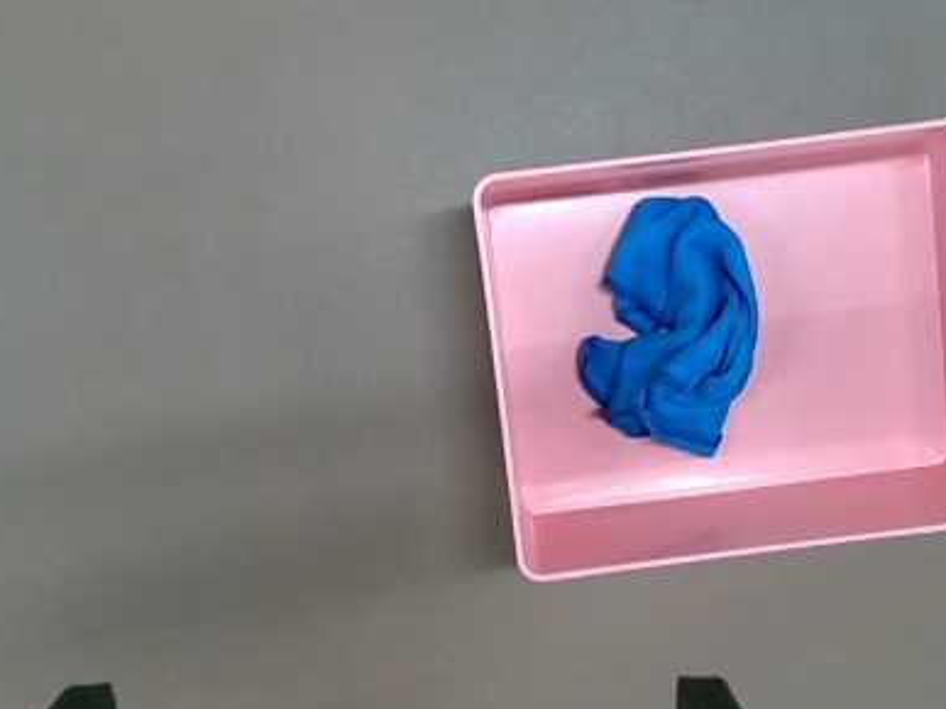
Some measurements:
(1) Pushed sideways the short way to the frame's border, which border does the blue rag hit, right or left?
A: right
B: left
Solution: A: right
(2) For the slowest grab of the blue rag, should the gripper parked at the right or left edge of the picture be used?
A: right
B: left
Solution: B: left
